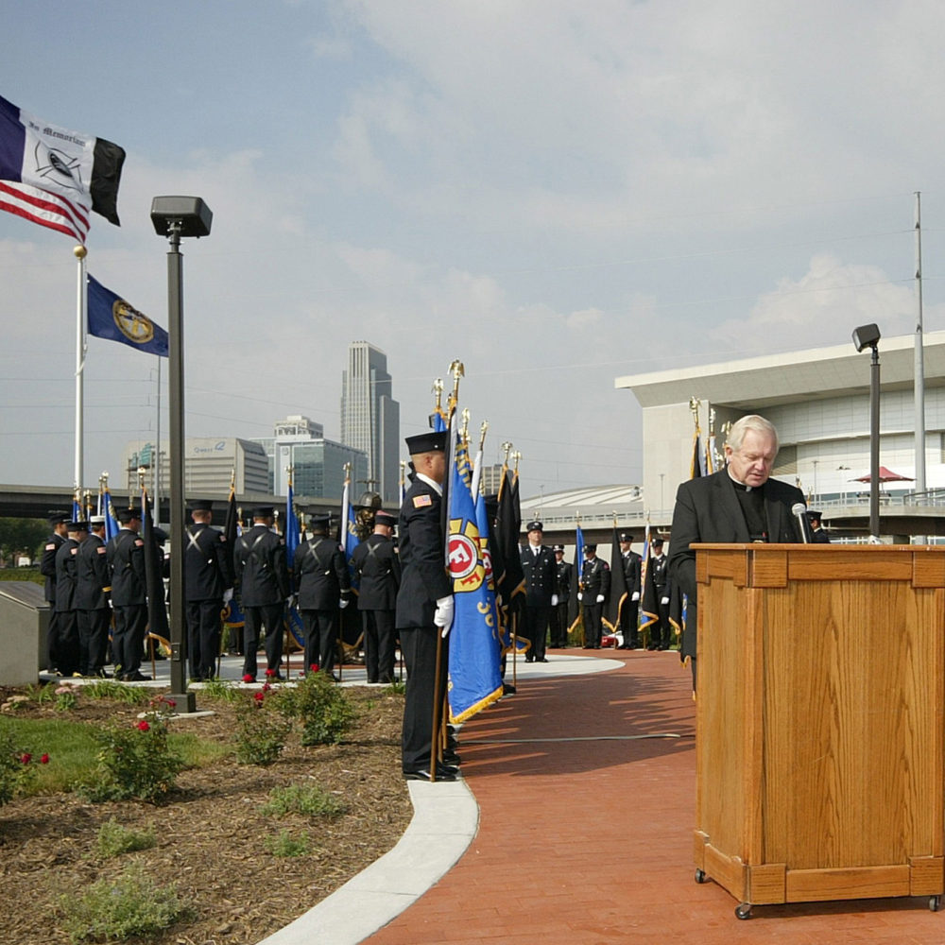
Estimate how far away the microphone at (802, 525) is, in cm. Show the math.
Edges: (798, 502), (803, 543)
Real size parallel to the image plane ≈ 18.0 cm
Apparent size = √((803 − 798)² + (543 − 502)²) = 41 px
Focal length ≈ 1140 px
Depth = focal length × real size / apparent size = 1140 × 18.0 / 41 = 500.5 cm
